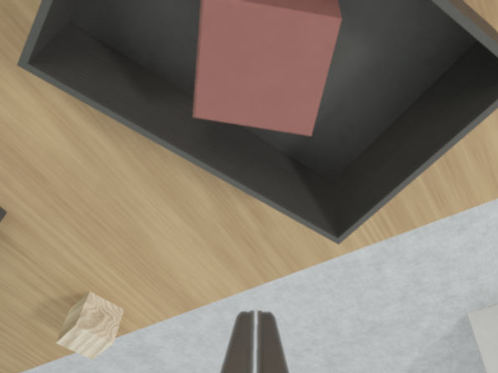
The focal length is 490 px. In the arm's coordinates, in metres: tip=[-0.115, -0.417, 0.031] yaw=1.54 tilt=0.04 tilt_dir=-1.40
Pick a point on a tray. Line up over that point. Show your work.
Tray: at (365, 114)
Spot straight below the gripper: (271, 95)
Offset right in the image ≈ 0.048 m
Offset up in the image ≈ -0.035 m
Image right, in the arm's axes = (cos(yaw), sin(yaw)) = (cos(1.54), sin(1.54)) = (0.031, 1.000)
Image up, in the arm's axes = (-sin(yaw), cos(yaw)) = (-1.000, 0.031)
Move = offset right · image right + offset up · image up = 0.048 · (0.031, 1.000) + (-0.035) · (-1.000, 0.031) = (0.036, 0.047) m
New position = tip + move = (-0.115, -0.417) + (0.036, 0.047) = (-0.079, -0.370) m
Distance to move = √(0.036² + 0.047²) = 0.059 m
Lined up before moving (within 0.02 m)? 0.059 ≥ 0.02, so no
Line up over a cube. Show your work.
Cube: at (264, 62)
Spot straight below the gripper: (271, 95)
Offset right in the image ≈ -0.003 m
Offset up in the image ≈ 0.014 m
Image right, in the arm's axes = (cos(yaw), sin(yaw)) = (cos(1.54), sin(1.54)) = (0.031, 1.000)
Image up, in the arm's axes = (-sin(yaw), cos(yaw)) = (-1.000, 0.031)
Move = offset right · image right + offset up · image up = -0.003 · (0.031, 1.000) + 0.014 · (-1.000, 0.031) = (-0.014, -0.003) m
New position = tip + move = (-0.115, -0.417) + (-0.014, -0.003) = (-0.129, -0.420) m
Distance to move = √((-0.014)² + (-0.003)²) = 0.014 m
Lined up before moving (within 0.02 m)? 0.014 < 0.02, so yes
